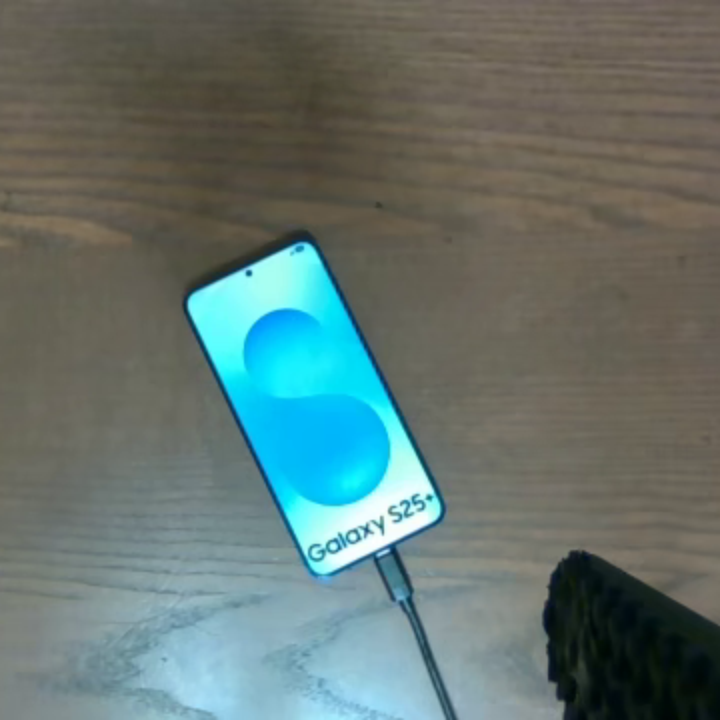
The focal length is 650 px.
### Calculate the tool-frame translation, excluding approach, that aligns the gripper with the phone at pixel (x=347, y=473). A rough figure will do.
Right: 4 centimetres, down: 12 centimetres.

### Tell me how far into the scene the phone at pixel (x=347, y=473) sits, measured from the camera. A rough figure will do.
Around 32 centimetres.

